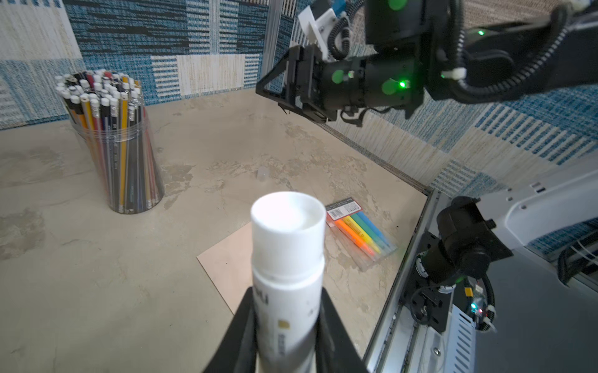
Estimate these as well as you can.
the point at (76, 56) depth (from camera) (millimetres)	456
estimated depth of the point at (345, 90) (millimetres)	254
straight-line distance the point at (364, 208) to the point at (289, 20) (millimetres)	654
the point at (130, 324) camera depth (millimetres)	249
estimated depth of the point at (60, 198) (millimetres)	336
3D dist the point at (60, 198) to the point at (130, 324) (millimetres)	239
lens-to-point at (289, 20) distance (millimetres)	729
